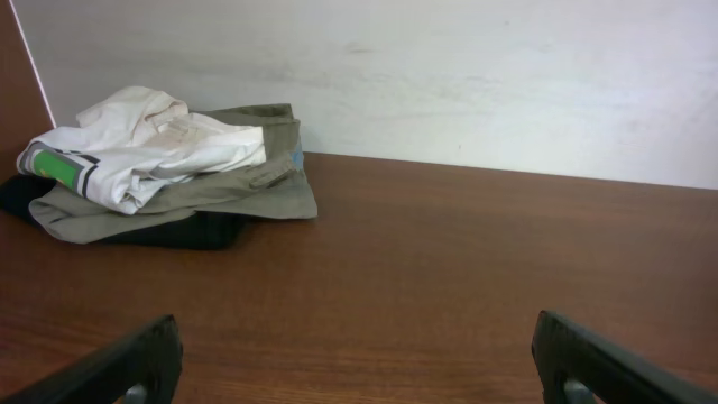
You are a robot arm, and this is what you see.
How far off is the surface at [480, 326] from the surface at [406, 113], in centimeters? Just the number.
36.9

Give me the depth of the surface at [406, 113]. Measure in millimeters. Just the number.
587

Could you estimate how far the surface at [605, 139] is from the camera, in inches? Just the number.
23.2

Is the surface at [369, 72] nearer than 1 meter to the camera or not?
Yes

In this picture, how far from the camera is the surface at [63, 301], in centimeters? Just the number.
30.8

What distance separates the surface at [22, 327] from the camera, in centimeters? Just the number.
28.3

